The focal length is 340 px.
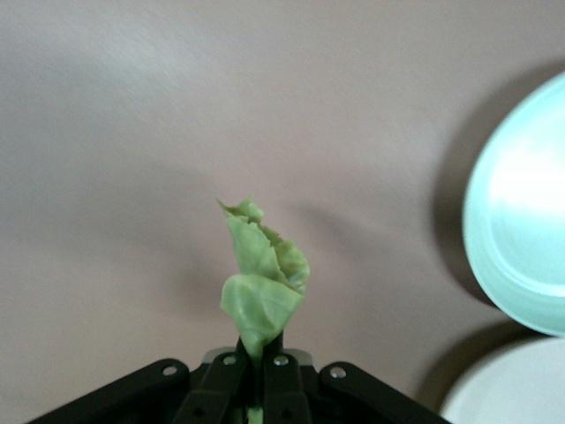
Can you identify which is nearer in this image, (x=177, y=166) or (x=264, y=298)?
(x=264, y=298)

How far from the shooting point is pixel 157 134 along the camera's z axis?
25.2 centimetres

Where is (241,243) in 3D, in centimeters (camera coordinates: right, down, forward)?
(-1.7, 1.0, 13.0)

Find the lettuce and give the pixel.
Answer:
(261,282)

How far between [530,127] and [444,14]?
9.8 centimetres

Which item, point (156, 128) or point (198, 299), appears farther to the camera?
point (198, 299)

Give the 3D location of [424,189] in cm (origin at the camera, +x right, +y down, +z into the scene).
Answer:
(10.6, -2.0, 26.0)

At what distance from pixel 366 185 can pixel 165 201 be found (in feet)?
0.509

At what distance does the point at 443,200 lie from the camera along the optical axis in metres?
0.261

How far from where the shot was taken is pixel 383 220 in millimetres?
266

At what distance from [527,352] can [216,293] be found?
0.260 metres

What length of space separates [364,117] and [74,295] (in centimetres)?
27.4

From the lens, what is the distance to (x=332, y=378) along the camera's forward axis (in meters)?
0.107

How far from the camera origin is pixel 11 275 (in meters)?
0.281

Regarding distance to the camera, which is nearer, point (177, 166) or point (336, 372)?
point (336, 372)

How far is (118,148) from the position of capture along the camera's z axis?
10.03 inches

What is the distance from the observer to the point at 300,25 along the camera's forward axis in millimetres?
233

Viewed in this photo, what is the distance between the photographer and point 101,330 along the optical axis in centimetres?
29.2
